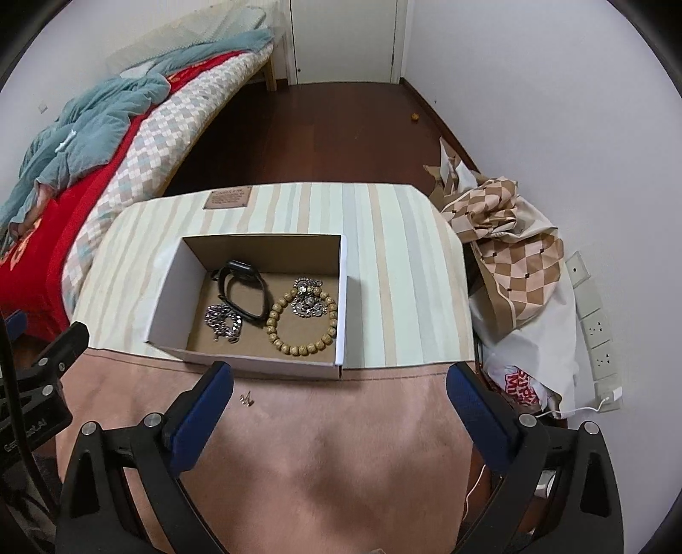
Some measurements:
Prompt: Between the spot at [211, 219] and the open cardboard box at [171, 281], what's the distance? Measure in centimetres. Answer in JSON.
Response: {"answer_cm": 15.4}

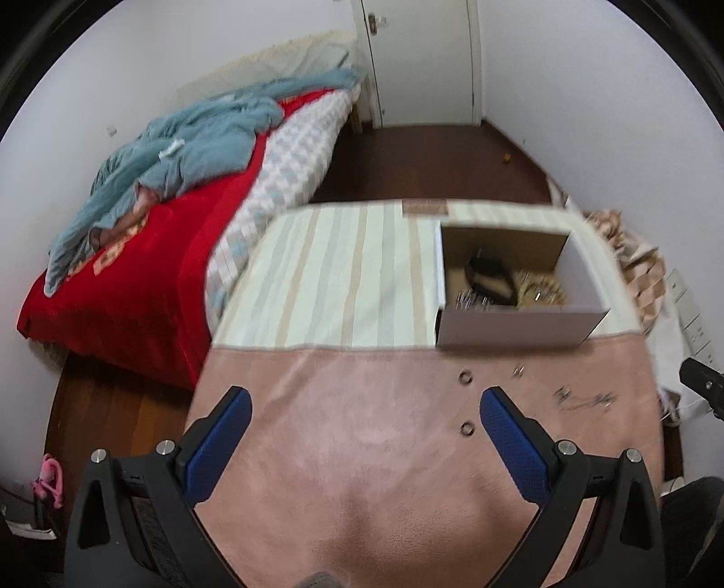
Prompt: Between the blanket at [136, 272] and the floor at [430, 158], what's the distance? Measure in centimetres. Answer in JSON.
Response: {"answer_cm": 163.1}

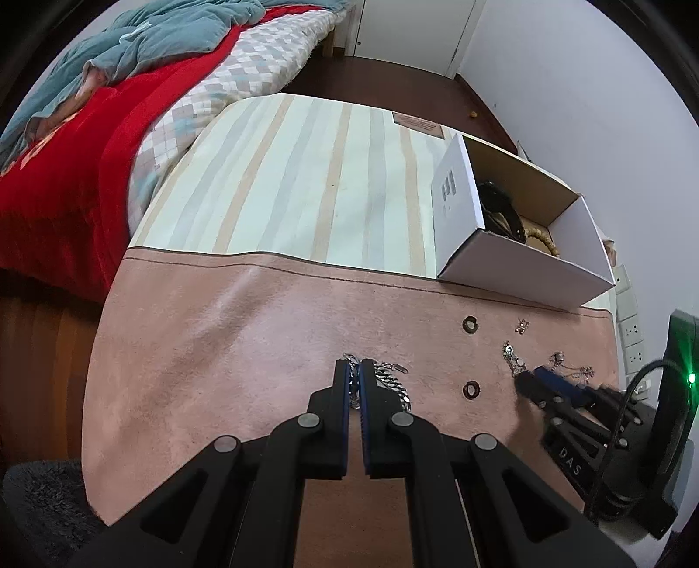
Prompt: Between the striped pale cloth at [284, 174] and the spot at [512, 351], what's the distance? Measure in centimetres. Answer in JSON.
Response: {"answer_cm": 26.4}

